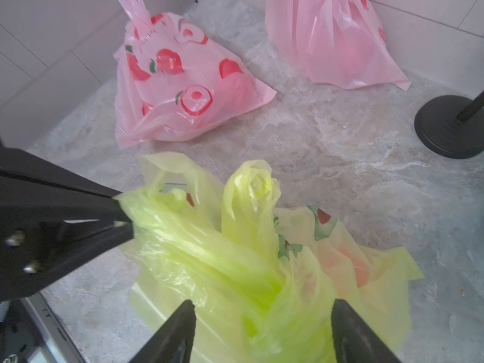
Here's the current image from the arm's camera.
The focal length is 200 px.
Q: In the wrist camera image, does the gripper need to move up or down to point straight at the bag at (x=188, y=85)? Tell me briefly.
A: Move up in the image.
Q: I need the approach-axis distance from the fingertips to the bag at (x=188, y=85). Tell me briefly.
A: 31.2 cm or so.
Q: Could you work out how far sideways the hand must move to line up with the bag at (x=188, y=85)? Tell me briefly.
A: Roughly 13.0 cm to the left for the bag at (x=188, y=85).
